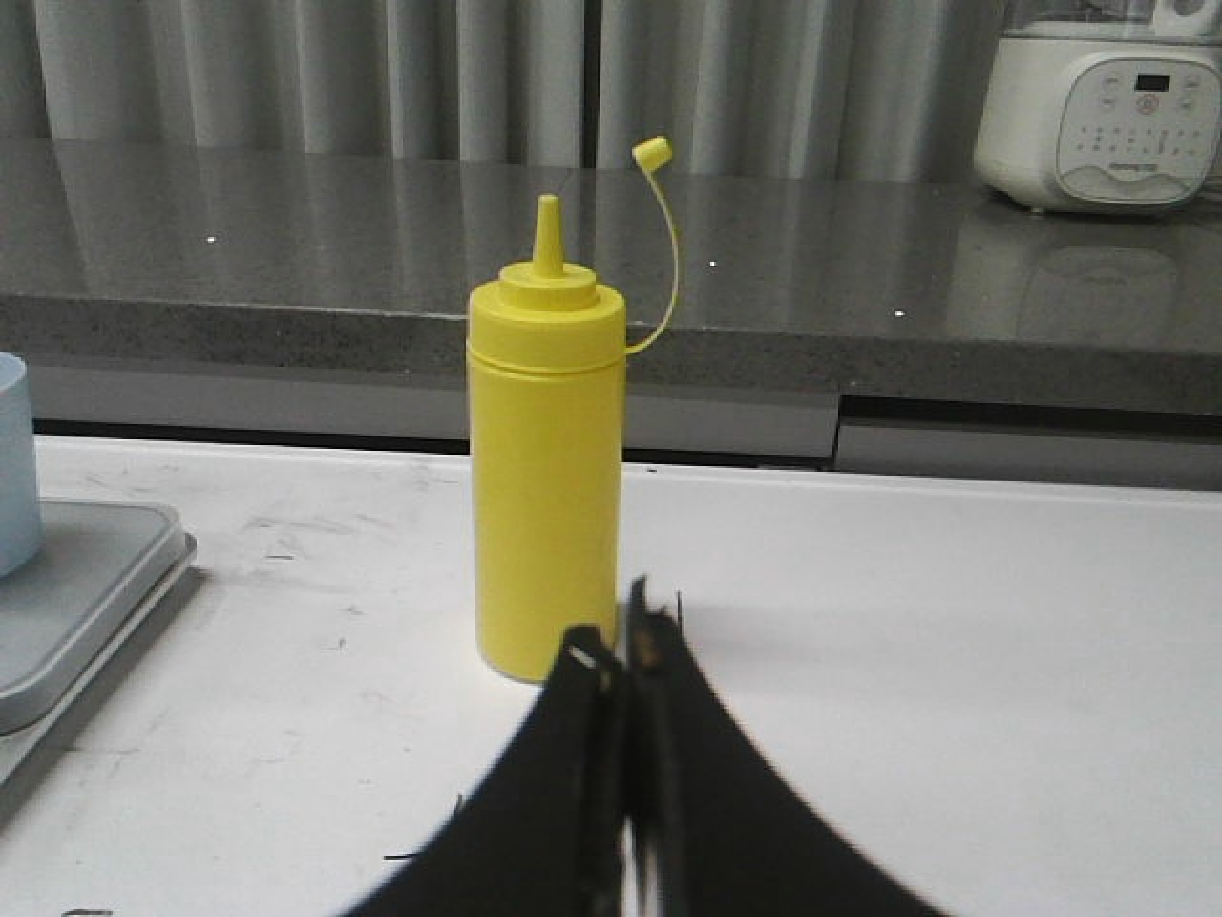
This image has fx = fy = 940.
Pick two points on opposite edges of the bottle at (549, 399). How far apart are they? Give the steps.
Actual span ≈ 18.5 cm
Opposite edges: (528, 681), (562, 239)
Span in pixels = sqrt((562 - 528)^2 + (681 - 239)^2) = 443 px
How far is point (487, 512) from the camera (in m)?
0.379
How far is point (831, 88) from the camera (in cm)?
108.9
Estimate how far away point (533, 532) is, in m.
0.371
